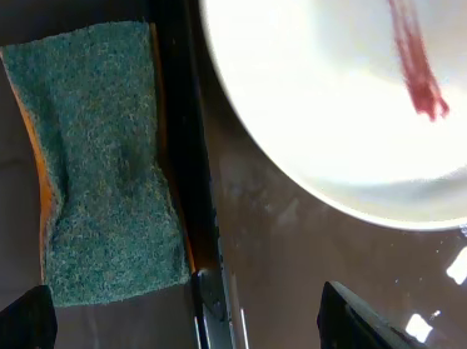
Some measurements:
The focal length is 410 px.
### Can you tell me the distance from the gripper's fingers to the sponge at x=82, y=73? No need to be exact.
8 cm

